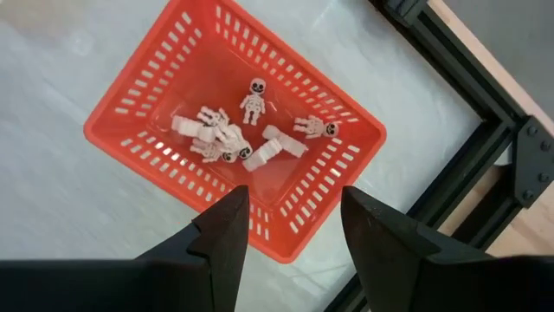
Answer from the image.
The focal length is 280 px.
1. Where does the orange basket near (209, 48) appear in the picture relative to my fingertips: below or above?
In the picture, the orange basket near (209, 48) is above the fingertips.
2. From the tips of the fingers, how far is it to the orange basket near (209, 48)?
About 0.153 m from the orange basket near (209, 48).
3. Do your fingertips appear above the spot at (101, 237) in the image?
Yes.
